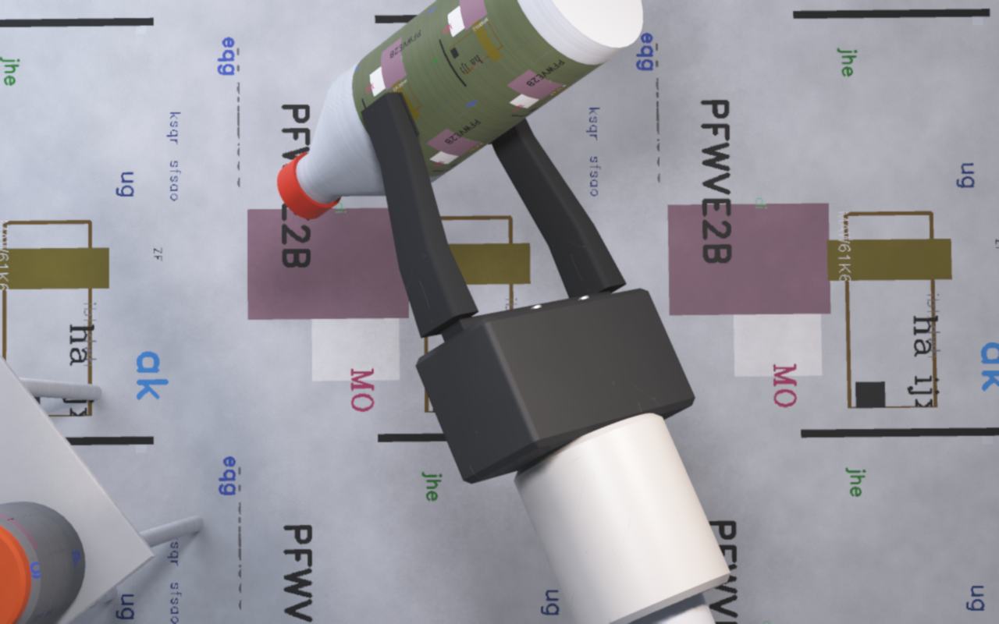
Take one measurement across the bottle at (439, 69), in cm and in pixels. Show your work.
True size ≈ 6.4 cm
Endpoints: (407, 23), (490, 141)
Size in the image = √((490 - 407)² + (141 - 23)²) = 144 px
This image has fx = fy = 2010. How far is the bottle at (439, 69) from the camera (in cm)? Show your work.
Depth = focal length × true size / size in the image = 2010 × 6.4 / 144 = 89.3 cm
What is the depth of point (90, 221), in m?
1.297
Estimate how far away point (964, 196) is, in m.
1.296
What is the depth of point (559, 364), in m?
0.859
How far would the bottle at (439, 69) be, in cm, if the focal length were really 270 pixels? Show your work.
Depth = focal length × true size / size in the image = 270 × 6.4 / 144 = 12.0 cm
